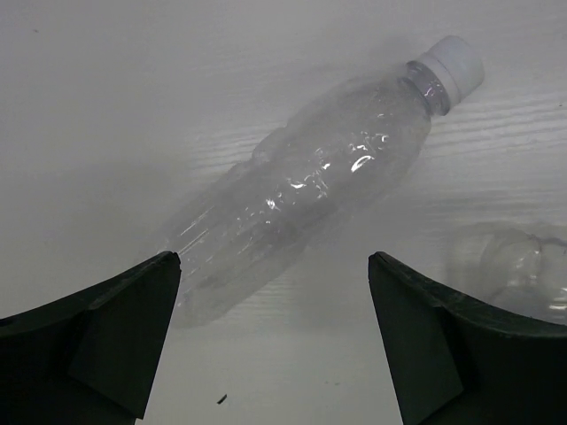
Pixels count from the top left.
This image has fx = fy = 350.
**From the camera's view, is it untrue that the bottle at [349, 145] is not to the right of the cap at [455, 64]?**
no

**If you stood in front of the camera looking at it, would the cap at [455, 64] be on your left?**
yes

